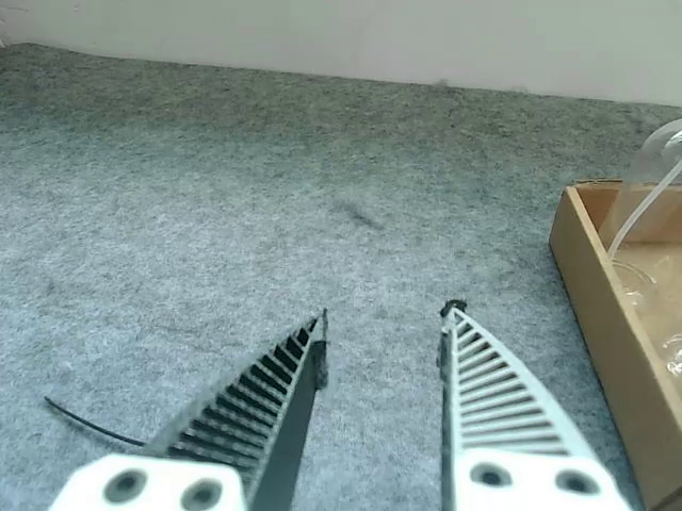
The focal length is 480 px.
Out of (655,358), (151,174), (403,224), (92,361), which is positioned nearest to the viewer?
(655,358)

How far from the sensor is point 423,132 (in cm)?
37.0

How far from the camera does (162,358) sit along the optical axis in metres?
0.234

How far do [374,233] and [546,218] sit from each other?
10.7 cm

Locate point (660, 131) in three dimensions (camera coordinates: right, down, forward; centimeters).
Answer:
(13.4, -5.2, 20.2)

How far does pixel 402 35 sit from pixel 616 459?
345mm

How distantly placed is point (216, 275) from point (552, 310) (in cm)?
18.1

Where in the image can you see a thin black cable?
(90,425)

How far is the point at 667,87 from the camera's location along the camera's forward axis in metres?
0.388

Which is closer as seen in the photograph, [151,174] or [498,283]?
[498,283]

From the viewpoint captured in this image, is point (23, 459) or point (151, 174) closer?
point (23, 459)

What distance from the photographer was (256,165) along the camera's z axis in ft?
1.130

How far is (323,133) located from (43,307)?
0.221m

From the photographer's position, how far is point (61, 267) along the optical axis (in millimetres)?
277

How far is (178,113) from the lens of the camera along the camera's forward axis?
0.396m

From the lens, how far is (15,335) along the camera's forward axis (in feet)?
0.803

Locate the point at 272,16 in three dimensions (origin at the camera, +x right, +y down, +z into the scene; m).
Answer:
(-0.059, -0.207, 0.417)

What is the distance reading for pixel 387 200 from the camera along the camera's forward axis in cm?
31.4
